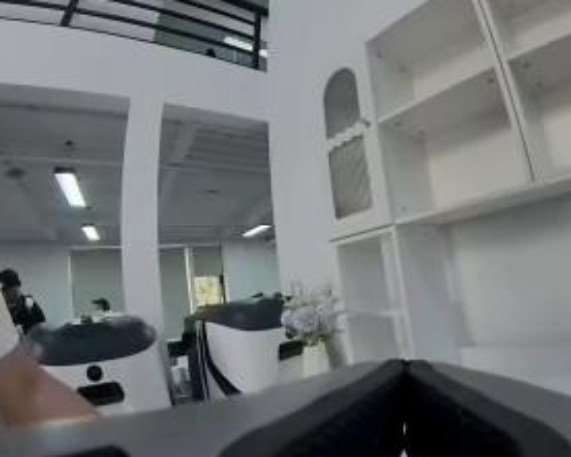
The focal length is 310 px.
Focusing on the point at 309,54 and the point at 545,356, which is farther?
the point at 309,54

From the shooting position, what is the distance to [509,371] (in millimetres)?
726

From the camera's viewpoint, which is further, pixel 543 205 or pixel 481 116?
pixel 481 116

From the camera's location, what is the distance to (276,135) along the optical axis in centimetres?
221.0

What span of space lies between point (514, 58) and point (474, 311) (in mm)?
786

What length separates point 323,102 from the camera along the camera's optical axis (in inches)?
43.95

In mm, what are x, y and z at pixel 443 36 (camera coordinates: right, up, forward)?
(489, 667, 853)

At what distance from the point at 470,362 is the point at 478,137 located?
751 millimetres

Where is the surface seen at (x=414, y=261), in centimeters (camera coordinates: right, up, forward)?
(36.2, -10.0, 84.0)

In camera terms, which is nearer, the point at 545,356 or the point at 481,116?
the point at 545,356

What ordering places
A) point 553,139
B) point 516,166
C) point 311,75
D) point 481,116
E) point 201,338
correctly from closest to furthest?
point 553,139 → point 516,166 → point 481,116 → point 201,338 → point 311,75

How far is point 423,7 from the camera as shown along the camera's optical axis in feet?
2.471

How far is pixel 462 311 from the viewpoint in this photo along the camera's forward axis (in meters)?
0.922

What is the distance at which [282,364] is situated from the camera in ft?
4.442

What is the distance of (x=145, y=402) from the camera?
1.117 metres

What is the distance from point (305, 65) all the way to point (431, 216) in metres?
1.524

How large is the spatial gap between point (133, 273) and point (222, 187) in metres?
2.480

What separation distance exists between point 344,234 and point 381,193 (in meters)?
0.205

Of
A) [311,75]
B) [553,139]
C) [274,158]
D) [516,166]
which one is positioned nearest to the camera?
[553,139]

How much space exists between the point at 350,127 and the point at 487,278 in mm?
672

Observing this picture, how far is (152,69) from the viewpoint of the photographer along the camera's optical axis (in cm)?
207.1

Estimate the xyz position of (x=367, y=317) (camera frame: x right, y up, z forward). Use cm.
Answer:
(27.1, -31.6, 105.6)

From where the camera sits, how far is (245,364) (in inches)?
50.96
